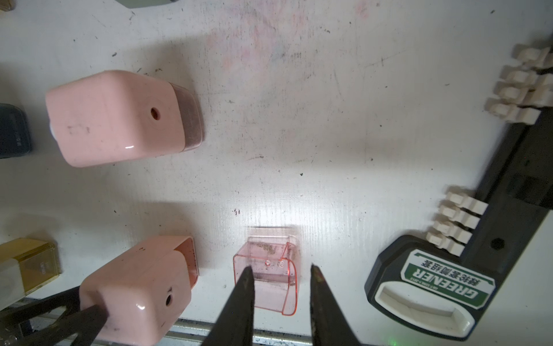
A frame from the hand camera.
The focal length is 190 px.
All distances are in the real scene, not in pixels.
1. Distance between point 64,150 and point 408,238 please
Best guess: 27.6 centimetres.
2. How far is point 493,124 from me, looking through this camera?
About 15.5 centimetres from the camera.
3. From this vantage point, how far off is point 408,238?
Looks like 17.4 centimetres.
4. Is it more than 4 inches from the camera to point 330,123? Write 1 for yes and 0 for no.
1
